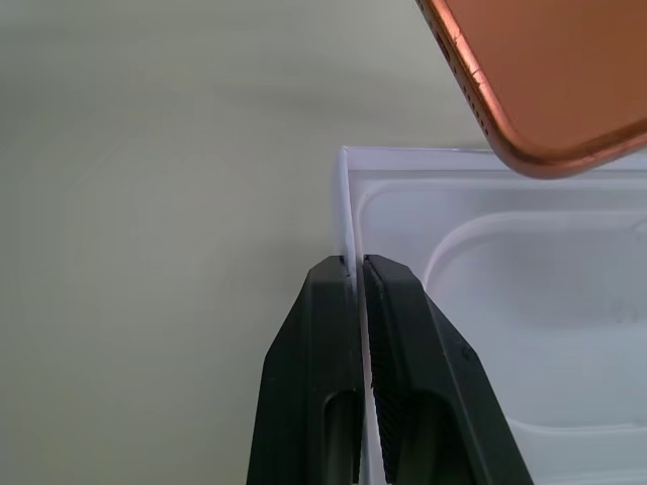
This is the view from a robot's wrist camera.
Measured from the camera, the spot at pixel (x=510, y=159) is 8 cm away.
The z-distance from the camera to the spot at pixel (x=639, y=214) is 13 cm.
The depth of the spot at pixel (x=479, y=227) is 12 cm.
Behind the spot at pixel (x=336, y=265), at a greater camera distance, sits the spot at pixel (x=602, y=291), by 3 cm.
